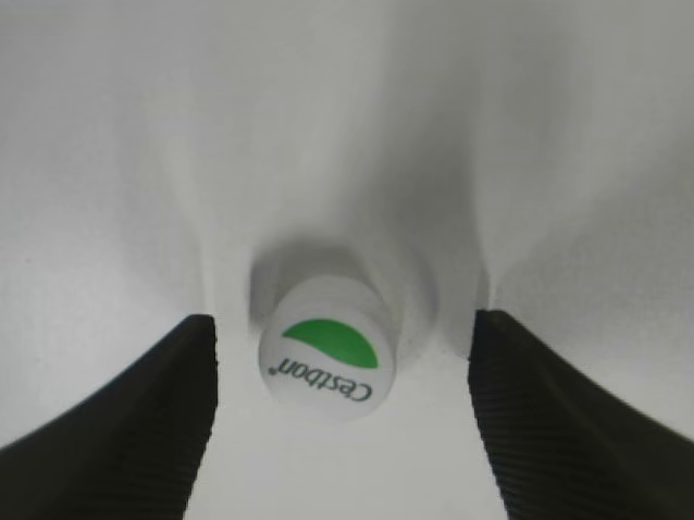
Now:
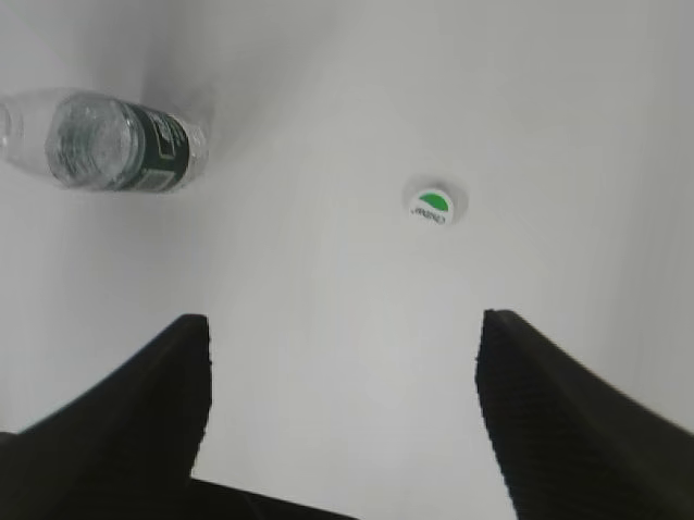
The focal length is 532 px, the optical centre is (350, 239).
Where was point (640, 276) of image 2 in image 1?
out of view
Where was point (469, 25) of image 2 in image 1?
out of view
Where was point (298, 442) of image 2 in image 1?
out of view
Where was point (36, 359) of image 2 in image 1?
out of view
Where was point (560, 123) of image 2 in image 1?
out of view
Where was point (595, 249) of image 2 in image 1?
out of view
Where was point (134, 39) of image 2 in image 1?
out of view
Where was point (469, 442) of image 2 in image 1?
out of view
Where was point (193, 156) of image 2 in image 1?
out of view
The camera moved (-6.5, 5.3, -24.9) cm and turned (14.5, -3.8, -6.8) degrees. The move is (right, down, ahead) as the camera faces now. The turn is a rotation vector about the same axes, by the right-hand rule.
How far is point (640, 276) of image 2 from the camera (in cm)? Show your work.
Same point in image 1: out of view, so can't triangulate
Depth by eye ≈ 32.3 cm
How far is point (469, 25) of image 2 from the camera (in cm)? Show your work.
Same point in image 1: out of view, so can't triangulate
Depth by eye ≈ 33.8 cm
